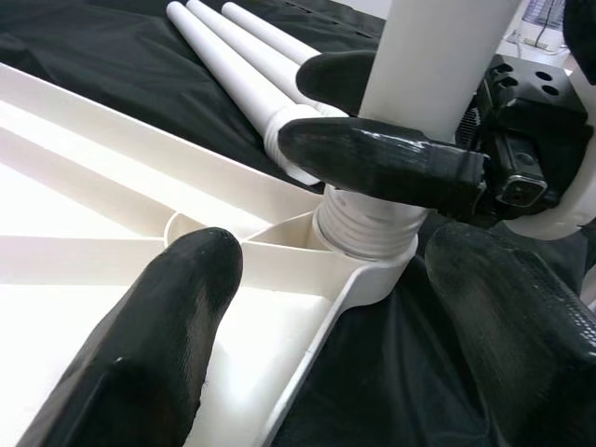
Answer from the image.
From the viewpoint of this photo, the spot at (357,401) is seven inches away.
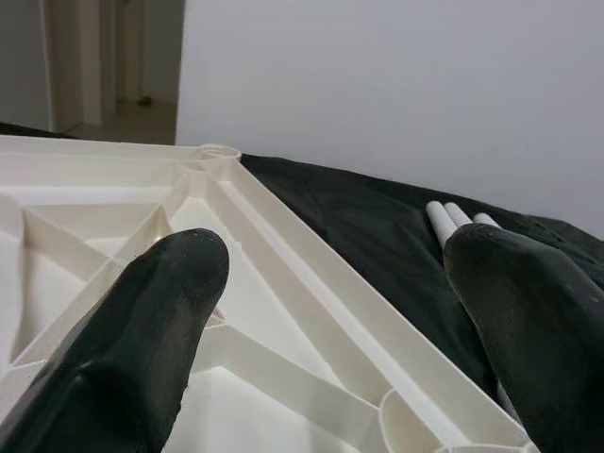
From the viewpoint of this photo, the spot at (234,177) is nineteen inches away.
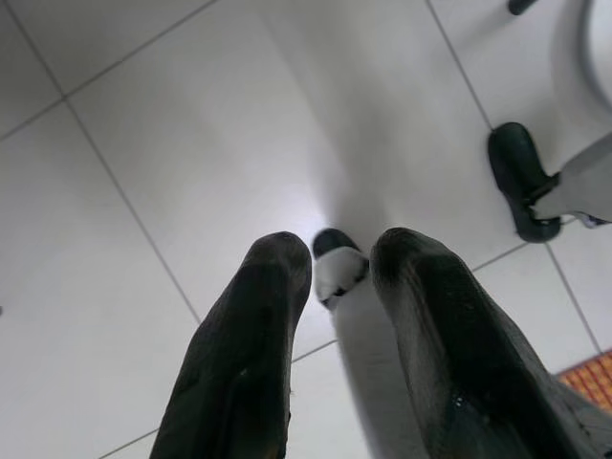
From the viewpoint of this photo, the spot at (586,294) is twenty-five inches away.
